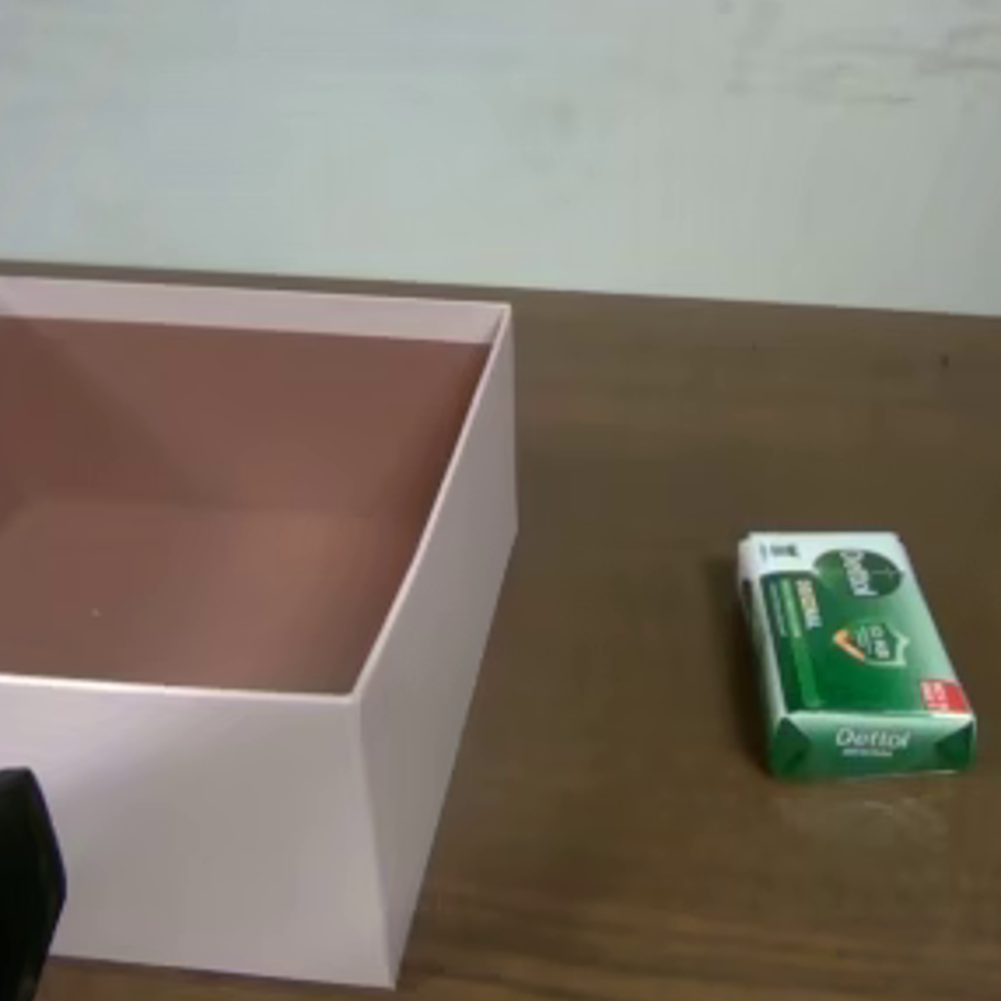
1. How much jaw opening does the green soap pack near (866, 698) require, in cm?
Roughly 5.5 centimetres.
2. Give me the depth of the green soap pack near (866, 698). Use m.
0.315 metres.
